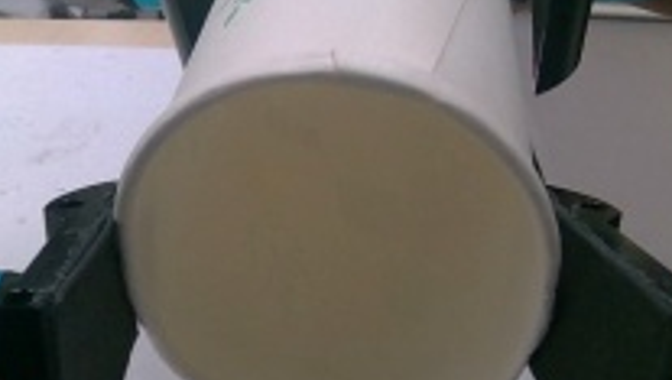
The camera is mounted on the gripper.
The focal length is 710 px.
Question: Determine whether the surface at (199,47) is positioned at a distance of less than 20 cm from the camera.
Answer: Yes

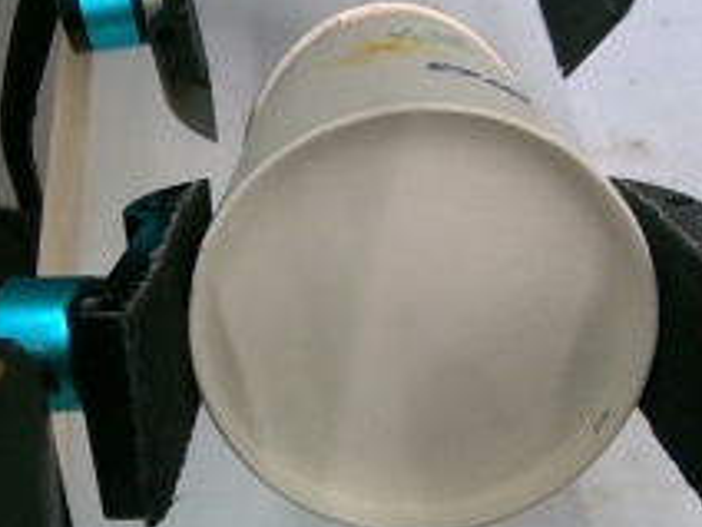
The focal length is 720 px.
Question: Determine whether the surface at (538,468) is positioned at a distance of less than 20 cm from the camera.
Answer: Yes

